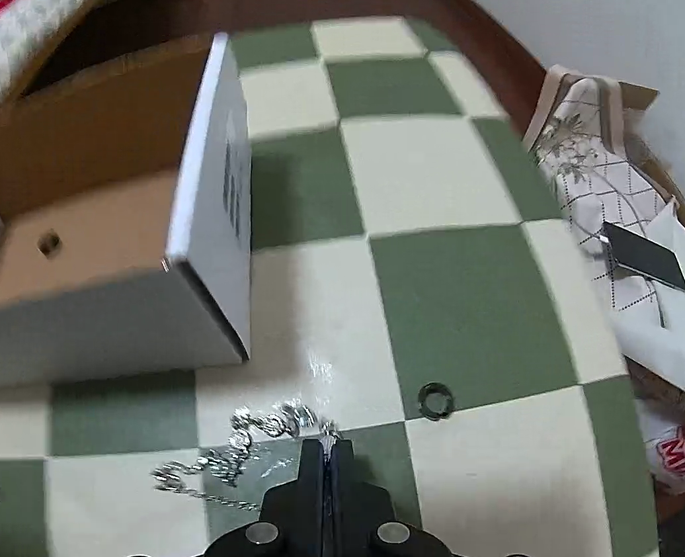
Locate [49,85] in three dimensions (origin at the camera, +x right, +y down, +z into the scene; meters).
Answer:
(-1.140, -0.847, 1.199)

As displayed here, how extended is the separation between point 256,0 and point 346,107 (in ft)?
5.339

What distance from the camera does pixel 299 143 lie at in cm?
21.3

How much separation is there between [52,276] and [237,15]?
1.553 metres

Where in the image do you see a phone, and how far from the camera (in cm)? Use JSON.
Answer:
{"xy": [646, 256], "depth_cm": 46.1}

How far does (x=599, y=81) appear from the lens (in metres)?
0.493

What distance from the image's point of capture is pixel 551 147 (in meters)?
0.541

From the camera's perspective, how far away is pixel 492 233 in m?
0.181

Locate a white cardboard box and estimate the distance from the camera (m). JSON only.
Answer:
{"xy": [77, 342], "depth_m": 0.116}

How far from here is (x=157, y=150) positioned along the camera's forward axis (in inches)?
7.62

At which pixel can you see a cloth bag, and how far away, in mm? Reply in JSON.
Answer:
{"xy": [594, 163], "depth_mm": 555}

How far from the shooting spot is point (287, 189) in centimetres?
19.5

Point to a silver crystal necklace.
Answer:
[262,428]

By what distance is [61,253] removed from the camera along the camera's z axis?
7.20 inches

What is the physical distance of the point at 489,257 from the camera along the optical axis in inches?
6.84

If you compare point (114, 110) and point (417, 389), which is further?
point (114, 110)

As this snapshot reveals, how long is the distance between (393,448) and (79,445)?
12.8cm

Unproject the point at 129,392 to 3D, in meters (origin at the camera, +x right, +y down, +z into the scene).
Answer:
(-0.087, 0.044, 0.145)

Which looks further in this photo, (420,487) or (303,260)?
(303,260)

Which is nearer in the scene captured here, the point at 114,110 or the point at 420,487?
the point at 420,487

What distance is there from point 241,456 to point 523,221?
164mm
